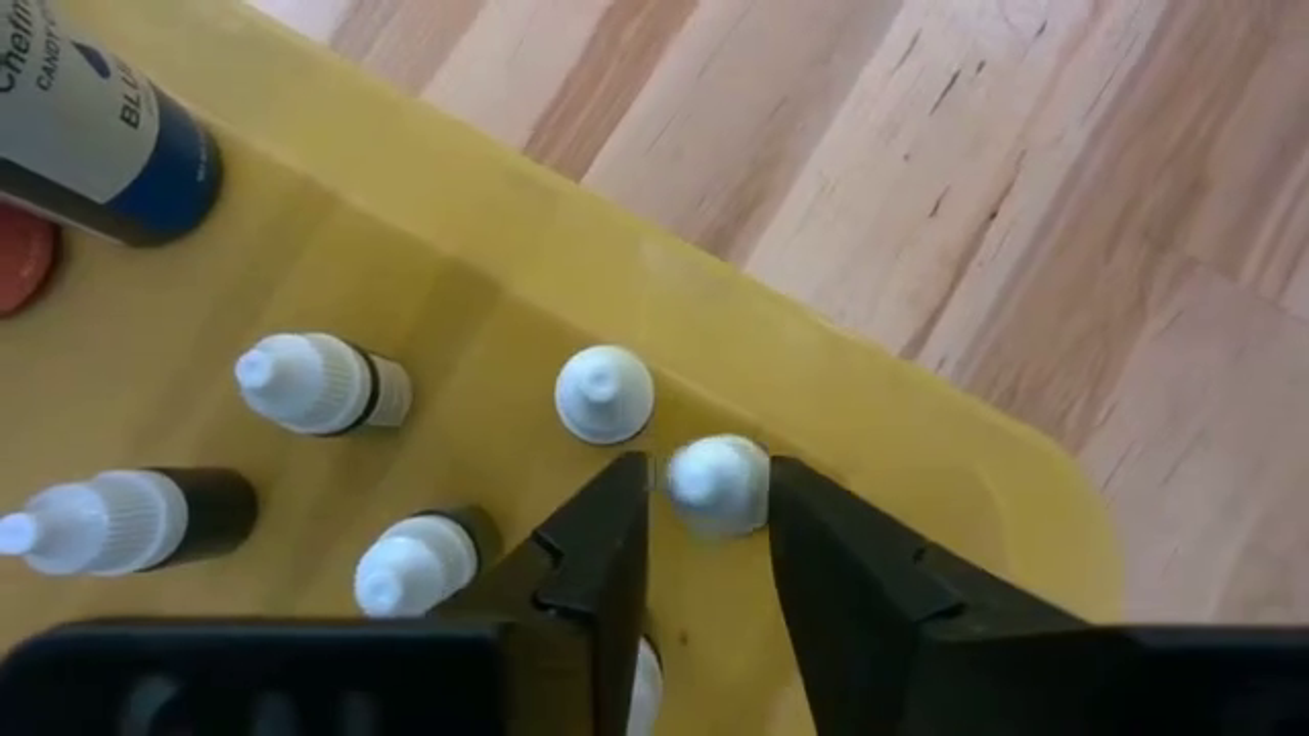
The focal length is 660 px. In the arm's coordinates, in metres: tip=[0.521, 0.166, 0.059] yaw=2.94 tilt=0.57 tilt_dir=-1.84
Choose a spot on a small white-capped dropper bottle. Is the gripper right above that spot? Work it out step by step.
Small white-capped dropper bottle: pixel (714, 485)
Spot straight below the gripper: (714, 491)
Offset right in the picture ≈ 0.000 m
Offset up in the picture ≈ 0.001 m
Picture right, in the arm's axes = (cos(yaw), sin(yaw)) = (cos(2.94), sin(2.94)) = (-0.980, 0.200)
Picture up, in the arm's axes = (-sin(yaw), cos(yaw)) = (-0.200, -0.980)
Move = offset right × picture right + offset up × picture up = 0.000 × (-0.980, 0.200) + 0.001 × (-0.200, -0.980) = (0.000, -0.001) m
Target = tip + move = (0.521, 0.166) + (0.000, -0.001) = (0.521, 0.165) m
Length of the move = √(0.000² + (-0.001)²) = 0.001 m
Lined up (within 0.02 m)? 0.001 < 0.02, so yes
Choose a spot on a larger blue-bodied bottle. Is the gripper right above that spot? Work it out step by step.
Larger blue-bodied bottle: pixel (93, 133)
Spot straight below the gripper: (714, 491)
Offset right in the picture ≈ -0.109 m
Offset up in the picture ≈ 0.061 m
Picture right, in the arm's axes = (cos(yaw), sin(yaw)) = (cos(2.94), sin(2.94)) = (-0.980, 0.200)
Picture up, in the arm's axes = (-sin(yaw), cos(yaw)) = (-0.200, -0.980)
Move = offset right × picture right + offset up × picture up = -0.109 × (-0.980, 0.200) + 0.061 × (-0.200, -0.980) = (0.095, -0.082) m
Target = tip + move = (0.521, 0.166) + (0.095, -0.082) = (0.616, 0.084) m
Length of the move = √(0.095² + (-0.082)²) = 0.125 m
Lined up (within 0.02 m)? 0.125 ≥ 0.02, so no
